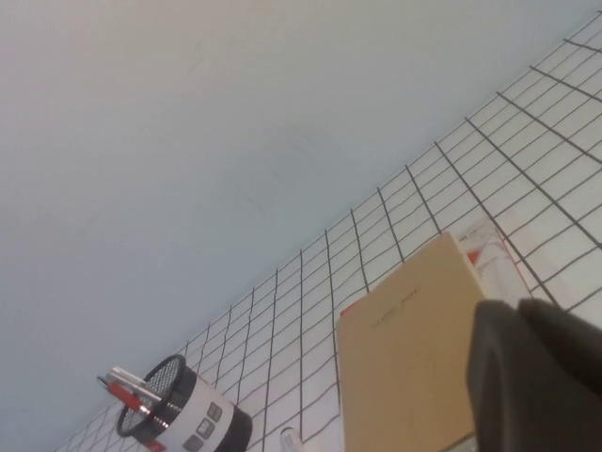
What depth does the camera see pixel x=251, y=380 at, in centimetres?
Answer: Estimated at 65.4 cm.
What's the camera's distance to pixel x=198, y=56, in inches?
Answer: Roughly 27.2 in from the viewpoint.
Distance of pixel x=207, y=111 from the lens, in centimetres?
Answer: About 72.5 cm from the camera.
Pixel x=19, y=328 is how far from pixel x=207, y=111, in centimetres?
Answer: It comes to 45.6 cm.
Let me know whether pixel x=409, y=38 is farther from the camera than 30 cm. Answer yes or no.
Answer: yes
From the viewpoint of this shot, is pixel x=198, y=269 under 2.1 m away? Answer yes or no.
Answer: yes
